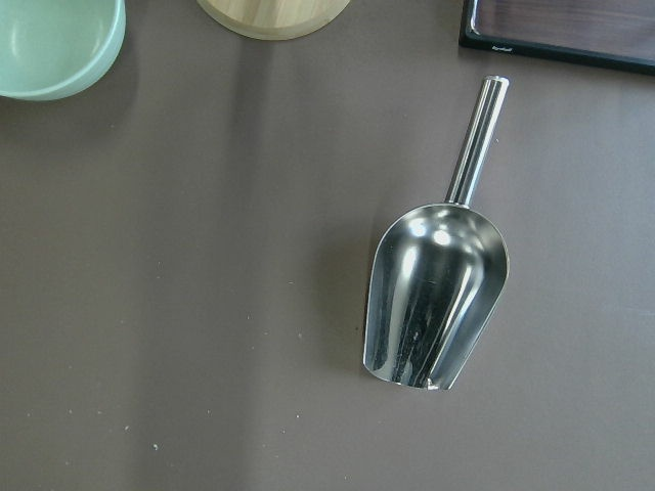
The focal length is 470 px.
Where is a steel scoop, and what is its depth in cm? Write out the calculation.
Position in the image: (435, 298)
Edges: (409, 211), (508, 261)
Span in the image = sqrt((508 - 409)^2 + (261 - 211)^2) = 111 px
Actual span ≈ 8.0 cm
Distance = focal length * actual span / span in the image = 470 * 8.0 / 111 = 33.9 cm
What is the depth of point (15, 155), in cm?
37.6
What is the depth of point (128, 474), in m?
0.37
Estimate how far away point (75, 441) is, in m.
0.37
